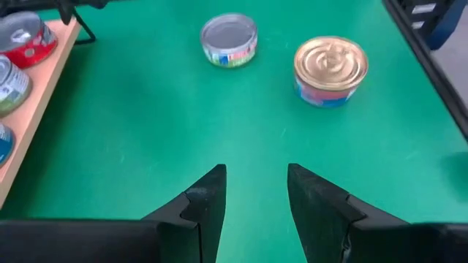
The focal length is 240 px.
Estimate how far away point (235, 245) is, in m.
0.236
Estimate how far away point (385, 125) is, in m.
0.281
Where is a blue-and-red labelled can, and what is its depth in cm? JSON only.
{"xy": [330, 58], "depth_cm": 28.4}
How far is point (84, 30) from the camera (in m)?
0.439
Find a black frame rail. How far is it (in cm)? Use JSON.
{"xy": [447, 92], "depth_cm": 29.1}
